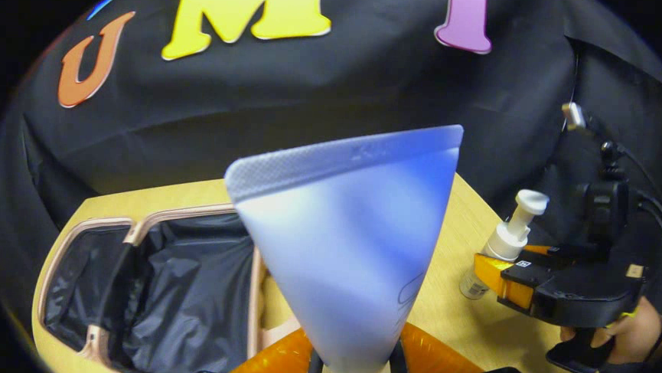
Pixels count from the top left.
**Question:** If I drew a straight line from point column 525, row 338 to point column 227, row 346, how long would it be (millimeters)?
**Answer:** About 431 millimeters

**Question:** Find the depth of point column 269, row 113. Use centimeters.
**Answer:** About 47.3 centimeters

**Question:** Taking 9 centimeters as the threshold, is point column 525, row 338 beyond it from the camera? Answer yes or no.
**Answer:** Yes

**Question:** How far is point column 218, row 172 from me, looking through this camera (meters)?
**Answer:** About 0.538 meters

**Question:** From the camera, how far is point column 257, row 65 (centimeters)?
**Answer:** About 40.6 centimeters

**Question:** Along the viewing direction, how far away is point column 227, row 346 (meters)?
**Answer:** About 0.219 meters

